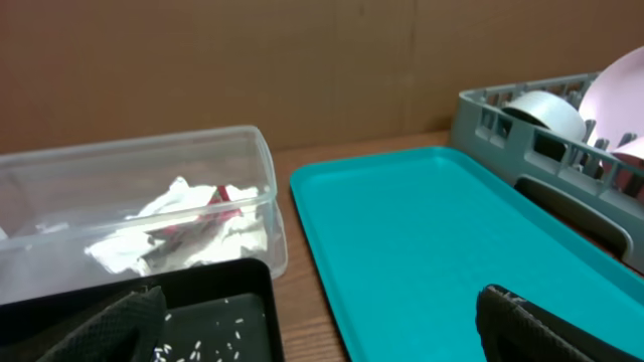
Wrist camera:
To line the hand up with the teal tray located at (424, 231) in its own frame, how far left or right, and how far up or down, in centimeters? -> right: 12.7 cm; down: 16.5 cm
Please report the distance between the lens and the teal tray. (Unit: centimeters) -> about 41.1 cm
